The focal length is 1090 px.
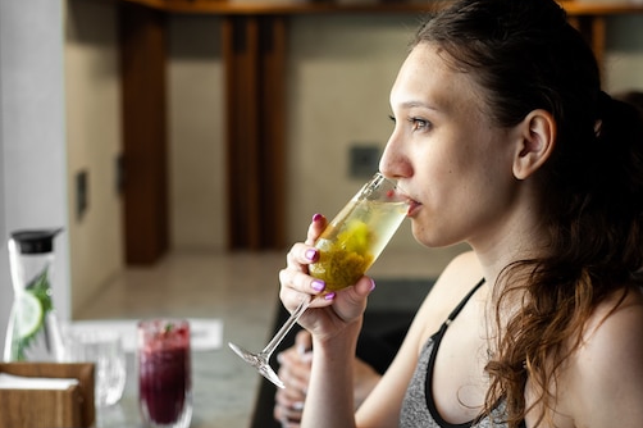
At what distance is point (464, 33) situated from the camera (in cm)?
142

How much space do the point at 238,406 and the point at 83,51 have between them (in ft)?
4.14

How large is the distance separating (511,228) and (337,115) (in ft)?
7.97

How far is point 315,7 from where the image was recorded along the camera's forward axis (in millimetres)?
3630

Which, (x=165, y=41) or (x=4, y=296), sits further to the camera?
(x=165, y=41)

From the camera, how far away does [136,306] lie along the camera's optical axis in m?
3.00

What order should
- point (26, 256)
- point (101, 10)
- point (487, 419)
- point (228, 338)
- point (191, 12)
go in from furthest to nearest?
1. point (191, 12)
2. point (101, 10)
3. point (228, 338)
4. point (26, 256)
5. point (487, 419)

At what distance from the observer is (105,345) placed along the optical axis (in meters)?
2.07

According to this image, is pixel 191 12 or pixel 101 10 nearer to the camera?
pixel 101 10

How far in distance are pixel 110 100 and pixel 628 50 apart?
1.76 meters

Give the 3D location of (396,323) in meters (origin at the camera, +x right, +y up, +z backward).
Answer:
(0.22, -0.32, -3.22)

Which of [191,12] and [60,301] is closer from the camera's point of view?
[60,301]

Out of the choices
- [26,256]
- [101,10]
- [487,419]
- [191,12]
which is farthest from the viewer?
[191,12]

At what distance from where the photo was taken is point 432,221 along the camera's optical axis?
55.4 inches

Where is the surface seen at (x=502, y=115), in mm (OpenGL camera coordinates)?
(230, 125, -1382)

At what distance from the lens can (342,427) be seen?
1.72 m

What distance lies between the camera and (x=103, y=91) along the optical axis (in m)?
3.21

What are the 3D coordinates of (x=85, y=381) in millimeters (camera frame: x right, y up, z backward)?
(-400, -283, -1851)

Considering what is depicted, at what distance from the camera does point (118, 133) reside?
3.47 metres

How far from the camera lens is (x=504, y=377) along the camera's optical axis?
55.2 inches

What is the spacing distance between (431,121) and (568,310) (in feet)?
0.97

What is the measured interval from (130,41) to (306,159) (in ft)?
2.49

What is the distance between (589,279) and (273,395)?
1.34 m
